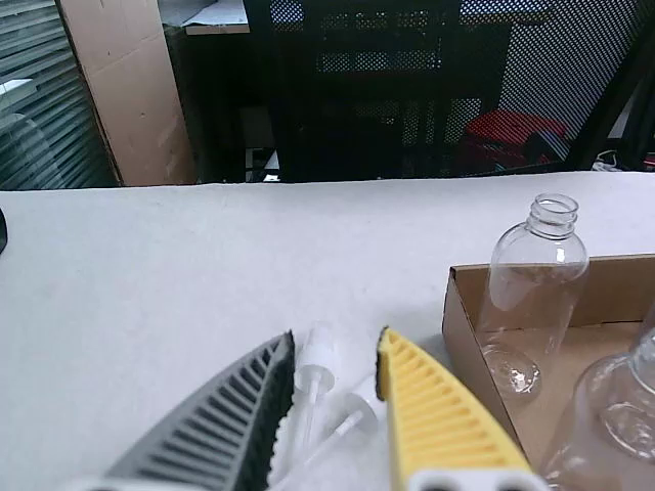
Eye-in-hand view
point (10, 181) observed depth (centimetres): 92.1
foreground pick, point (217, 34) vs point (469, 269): point (469, 269)
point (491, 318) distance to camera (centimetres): 24.4
